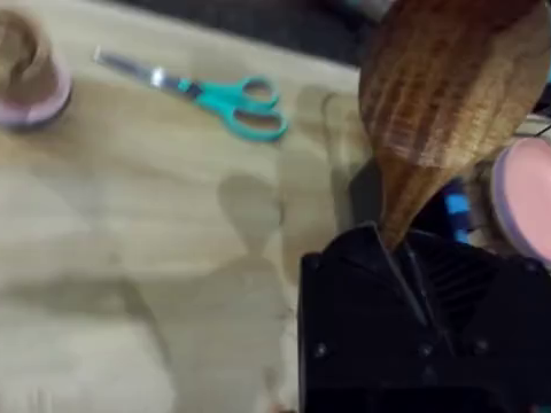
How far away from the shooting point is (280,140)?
487 millimetres

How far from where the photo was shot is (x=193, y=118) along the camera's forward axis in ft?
1.479

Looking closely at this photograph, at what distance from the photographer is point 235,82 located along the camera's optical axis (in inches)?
19.08

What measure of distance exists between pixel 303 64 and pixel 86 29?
9.79 inches

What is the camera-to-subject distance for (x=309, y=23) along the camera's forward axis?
180.9cm

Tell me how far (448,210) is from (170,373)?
0.291 m

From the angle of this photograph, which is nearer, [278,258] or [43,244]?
[43,244]

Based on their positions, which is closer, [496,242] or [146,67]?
[146,67]

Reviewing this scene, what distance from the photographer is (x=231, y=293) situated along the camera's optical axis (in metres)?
0.413

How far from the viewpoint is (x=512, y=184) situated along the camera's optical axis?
0.578 m

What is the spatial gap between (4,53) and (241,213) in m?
0.238

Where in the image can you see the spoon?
(452,98)

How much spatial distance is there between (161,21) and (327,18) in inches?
61.92

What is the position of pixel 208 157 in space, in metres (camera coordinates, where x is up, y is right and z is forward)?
(0.051, -0.070, 0.445)

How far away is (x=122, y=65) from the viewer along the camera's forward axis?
1.418 ft

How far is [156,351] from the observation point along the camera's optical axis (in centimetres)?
37.2

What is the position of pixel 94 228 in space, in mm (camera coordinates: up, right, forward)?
(-20, -161, 381)

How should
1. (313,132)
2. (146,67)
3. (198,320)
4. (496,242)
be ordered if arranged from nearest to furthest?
(198,320) → (146,67) → (313,132) → (496,242)
